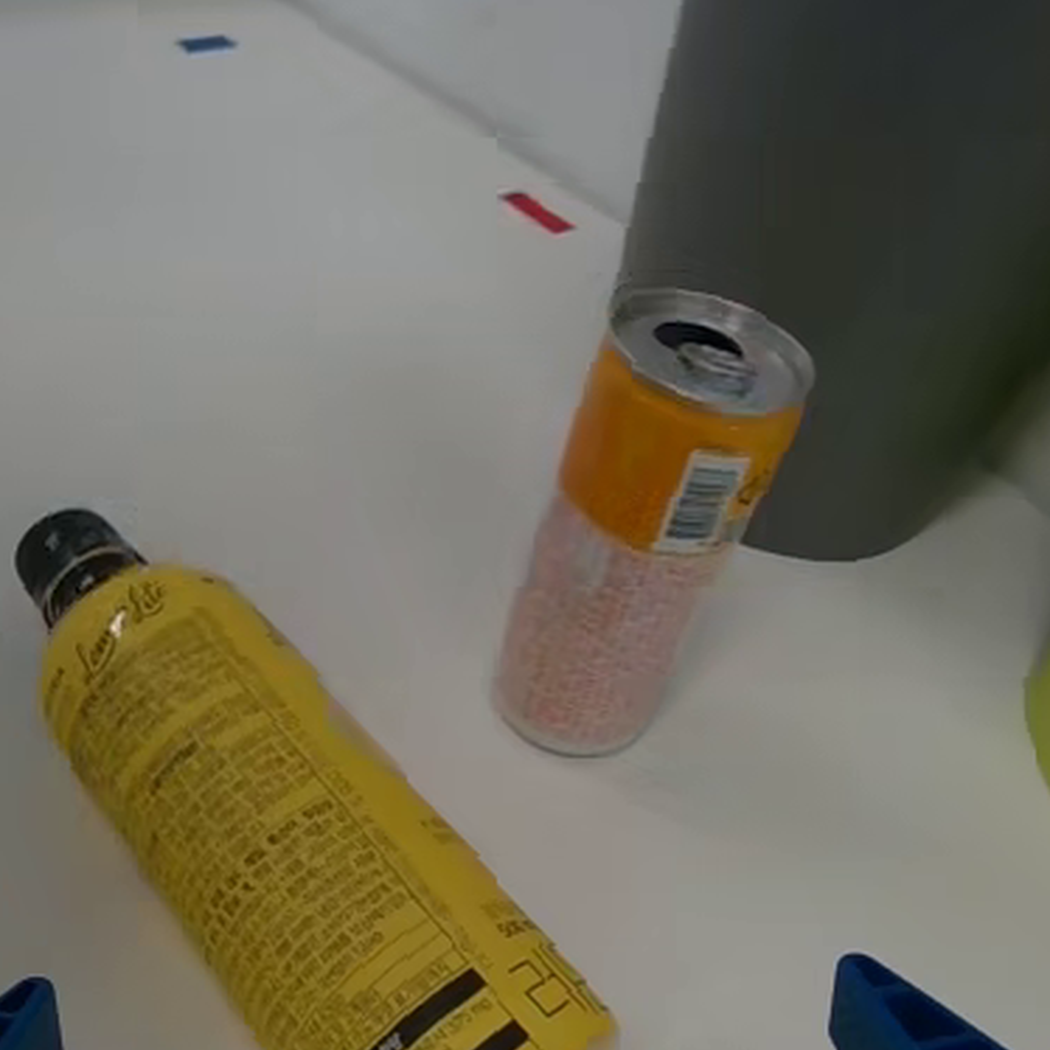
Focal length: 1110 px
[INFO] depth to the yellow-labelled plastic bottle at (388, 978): 22.0 centimeters
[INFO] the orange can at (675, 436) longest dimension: 13.7 centimeters
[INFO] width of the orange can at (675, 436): 4.7 centimeters
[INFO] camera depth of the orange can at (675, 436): 25.9 centimeters
